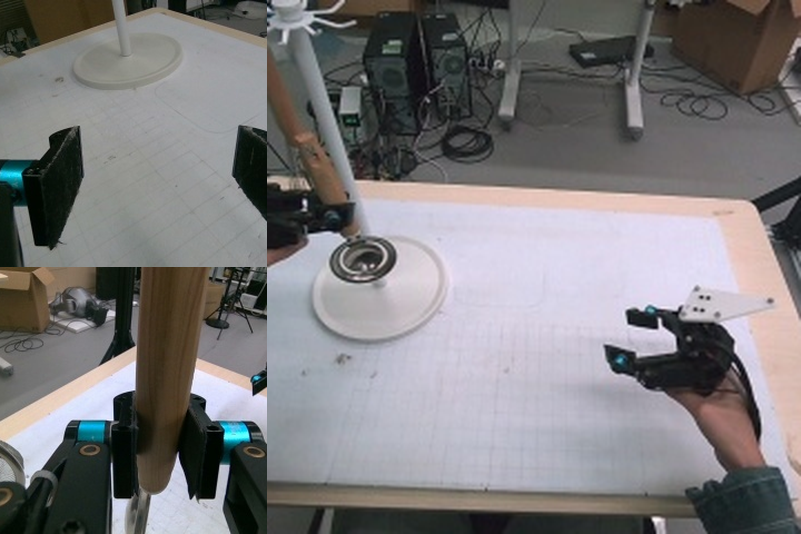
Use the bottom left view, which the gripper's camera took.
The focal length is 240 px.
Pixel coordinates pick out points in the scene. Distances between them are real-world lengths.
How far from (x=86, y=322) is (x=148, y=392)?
8.556 feet

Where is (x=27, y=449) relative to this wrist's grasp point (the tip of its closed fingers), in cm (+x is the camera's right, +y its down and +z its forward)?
(-19.8, 8.0, 31.3)

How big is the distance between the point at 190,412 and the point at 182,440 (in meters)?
0.013

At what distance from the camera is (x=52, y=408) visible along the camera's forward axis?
518mm

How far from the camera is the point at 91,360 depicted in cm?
197.5

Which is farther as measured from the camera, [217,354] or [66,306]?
[66,306]

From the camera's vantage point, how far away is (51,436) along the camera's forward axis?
1.496ft

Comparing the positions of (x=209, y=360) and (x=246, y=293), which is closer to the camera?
(x=209, y=360)

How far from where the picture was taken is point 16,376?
5.581ft

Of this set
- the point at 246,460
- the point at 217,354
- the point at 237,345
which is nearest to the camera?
the point at 246,460

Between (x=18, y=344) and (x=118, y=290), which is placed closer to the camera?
(x=118, y=290)

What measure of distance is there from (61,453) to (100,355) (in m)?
2.035

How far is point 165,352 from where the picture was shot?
0.243 feet

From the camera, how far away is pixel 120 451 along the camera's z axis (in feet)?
0.256

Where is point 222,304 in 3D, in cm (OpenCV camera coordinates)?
(109.1, -119.0, 296.7)

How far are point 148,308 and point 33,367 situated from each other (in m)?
1.915

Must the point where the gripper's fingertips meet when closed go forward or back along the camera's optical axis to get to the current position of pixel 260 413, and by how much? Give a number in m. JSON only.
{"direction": "forward", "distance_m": 0.458}

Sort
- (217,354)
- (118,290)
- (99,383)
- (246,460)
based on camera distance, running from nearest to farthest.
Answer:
1. (246,460)
2. (99,383)
3. (118,290)
4. (217,354)

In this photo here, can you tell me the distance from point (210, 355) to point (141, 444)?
2311 mm

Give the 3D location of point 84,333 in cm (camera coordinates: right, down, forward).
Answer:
(-48.7, -66.2, 237.0)

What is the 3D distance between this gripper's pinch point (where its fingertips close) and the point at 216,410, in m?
0.483

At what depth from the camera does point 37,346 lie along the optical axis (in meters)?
2.081

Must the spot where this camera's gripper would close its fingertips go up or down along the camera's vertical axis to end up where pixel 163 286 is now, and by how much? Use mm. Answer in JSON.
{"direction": "up", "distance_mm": 38}

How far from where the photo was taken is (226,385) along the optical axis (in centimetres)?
65.6

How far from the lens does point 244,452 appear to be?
0.232 ft

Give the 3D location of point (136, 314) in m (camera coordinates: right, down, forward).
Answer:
(0.033, -1.049, 2.933)

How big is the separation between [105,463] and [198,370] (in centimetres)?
67.6
